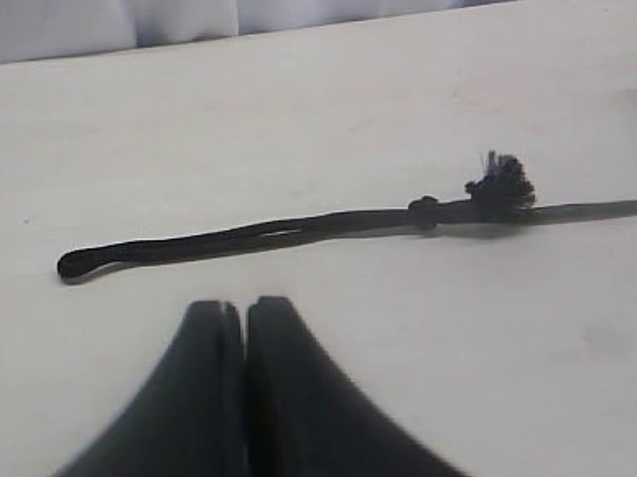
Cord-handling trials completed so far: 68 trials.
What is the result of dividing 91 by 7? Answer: Thirteen
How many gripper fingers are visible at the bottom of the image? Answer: Two gripper fingers
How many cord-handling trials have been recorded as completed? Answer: 68 trials
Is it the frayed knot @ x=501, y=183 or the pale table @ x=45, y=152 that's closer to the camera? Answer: frayed knot
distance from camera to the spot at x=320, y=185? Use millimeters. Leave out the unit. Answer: 494
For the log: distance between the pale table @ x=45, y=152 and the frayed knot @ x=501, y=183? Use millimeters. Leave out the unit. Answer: 298
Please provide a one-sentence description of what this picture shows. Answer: A dark, looped cord with a knot and a frayed tuft lies across a pale surface, with dark gripper fingers visible in the foreground.
